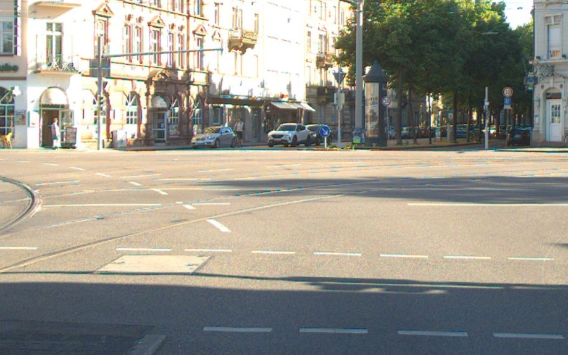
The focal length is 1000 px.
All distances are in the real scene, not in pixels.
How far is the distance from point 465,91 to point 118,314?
73139 millimetres

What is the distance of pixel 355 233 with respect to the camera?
41.5ft

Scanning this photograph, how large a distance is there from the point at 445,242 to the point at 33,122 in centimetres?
4944

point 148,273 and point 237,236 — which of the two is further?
point 237,236

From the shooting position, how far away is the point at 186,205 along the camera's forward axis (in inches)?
637

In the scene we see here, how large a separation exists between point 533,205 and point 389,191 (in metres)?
3.58

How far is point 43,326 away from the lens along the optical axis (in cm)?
713

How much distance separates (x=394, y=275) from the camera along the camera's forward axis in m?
9.48

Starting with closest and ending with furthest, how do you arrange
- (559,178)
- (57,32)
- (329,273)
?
(329,273) < (559,178) < (57,32)

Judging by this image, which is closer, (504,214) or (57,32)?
(504,214)

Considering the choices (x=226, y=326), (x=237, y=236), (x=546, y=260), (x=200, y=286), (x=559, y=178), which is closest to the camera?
(x=226, y=326)

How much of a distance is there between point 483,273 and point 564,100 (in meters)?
49.4

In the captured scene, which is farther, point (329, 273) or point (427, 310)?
point (329, 273)

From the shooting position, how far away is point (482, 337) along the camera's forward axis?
6894 millimetres

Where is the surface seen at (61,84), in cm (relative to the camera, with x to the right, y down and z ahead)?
(-1292, -518, 5916)

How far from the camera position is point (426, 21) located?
219 feet

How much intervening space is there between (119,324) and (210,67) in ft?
232

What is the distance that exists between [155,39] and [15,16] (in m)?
13.1

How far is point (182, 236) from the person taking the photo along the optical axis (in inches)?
470

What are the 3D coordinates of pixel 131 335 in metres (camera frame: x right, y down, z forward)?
(-1.03, 1.02, 6.96)

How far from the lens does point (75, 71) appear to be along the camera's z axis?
58.6 metres

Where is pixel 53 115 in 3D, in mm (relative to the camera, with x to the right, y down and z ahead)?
(-14888, -3848, 66000)

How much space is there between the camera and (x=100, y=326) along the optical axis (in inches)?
278
